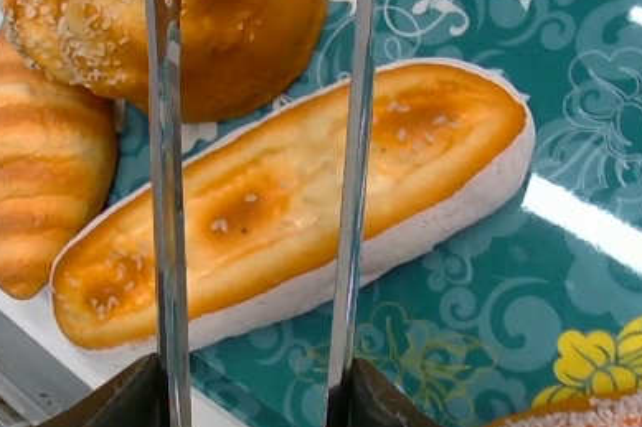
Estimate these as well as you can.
The horizontal direction the tray at pixel (611, 96) must move in the image to reach the long loaf at pixel (264, 203) is left.
the on-screen vertical direction for getting the tray at pixel (611, 96) to the long loaf at pixel (264, 203) is down
